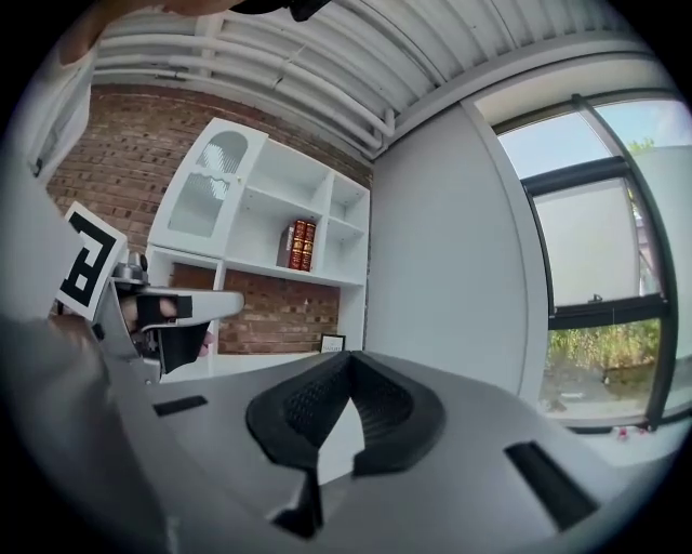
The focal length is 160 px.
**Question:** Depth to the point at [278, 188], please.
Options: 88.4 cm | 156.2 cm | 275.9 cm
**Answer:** 88.4 cm

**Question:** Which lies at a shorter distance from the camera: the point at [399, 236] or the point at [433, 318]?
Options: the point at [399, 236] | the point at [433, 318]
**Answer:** the point at [433, 318]

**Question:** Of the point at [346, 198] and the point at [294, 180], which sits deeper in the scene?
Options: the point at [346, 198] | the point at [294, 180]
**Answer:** the point at [346, 198]

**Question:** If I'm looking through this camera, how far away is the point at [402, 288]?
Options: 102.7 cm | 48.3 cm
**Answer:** 102.7 cm

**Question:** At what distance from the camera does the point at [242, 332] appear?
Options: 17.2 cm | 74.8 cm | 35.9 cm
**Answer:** 74.8 cm

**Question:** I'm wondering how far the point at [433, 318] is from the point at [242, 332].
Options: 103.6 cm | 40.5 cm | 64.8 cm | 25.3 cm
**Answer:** 103.6 cm

